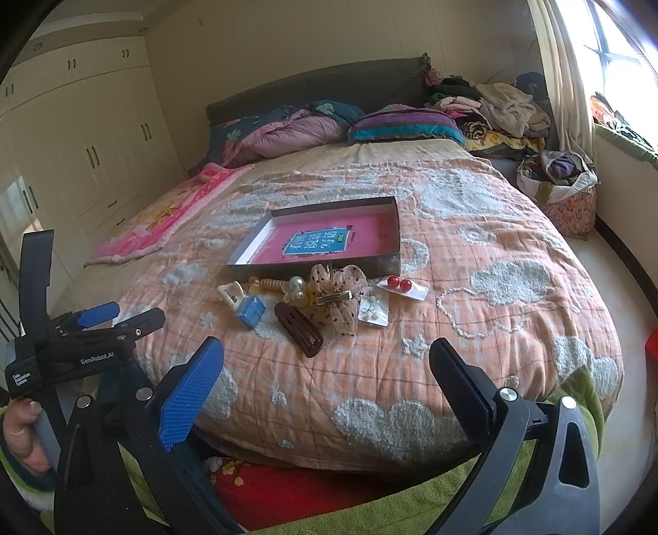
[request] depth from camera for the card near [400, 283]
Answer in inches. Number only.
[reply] 13.2
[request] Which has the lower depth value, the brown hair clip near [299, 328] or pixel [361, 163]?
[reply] brown hair clip near [299, 328]
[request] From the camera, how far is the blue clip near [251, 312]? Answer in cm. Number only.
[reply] 35.2
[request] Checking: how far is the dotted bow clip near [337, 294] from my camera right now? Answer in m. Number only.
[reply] 0.312
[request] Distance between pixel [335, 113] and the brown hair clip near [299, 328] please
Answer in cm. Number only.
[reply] 140.7
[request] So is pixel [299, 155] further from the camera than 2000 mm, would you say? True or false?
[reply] False
